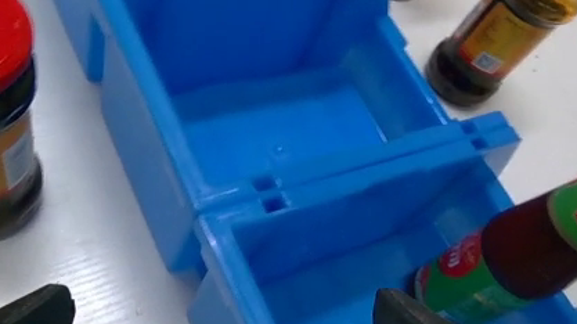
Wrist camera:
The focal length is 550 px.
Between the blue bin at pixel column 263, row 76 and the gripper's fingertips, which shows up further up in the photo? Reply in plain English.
The blue bin at pixel column 263, row 76 is further up in the photo.

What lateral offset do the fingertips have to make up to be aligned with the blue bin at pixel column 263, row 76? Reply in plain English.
The left/right displacement of the blue bin at pixel column 263, row 76 relative to the tool tip is 2.3 cm right.

